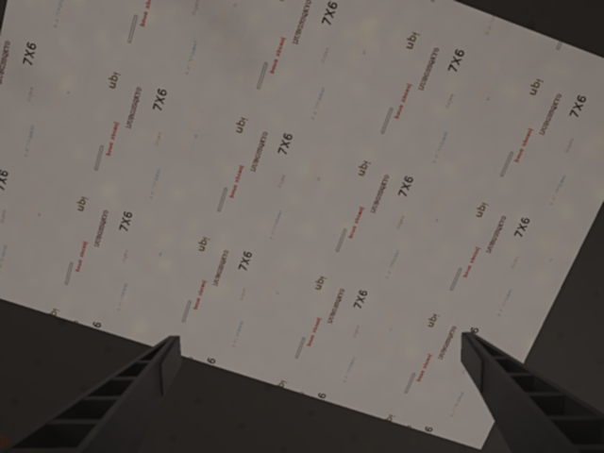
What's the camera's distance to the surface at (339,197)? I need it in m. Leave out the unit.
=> 0.268
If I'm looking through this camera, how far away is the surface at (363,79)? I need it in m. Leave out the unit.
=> 0.254
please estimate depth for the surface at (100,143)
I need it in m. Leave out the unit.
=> 0.262
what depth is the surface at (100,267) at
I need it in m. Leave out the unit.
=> 0.277
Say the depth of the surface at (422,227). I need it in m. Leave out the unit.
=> 0.272
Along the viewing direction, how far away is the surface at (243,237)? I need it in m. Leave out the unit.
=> 0.273
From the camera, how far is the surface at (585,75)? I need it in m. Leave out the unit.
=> 0.254
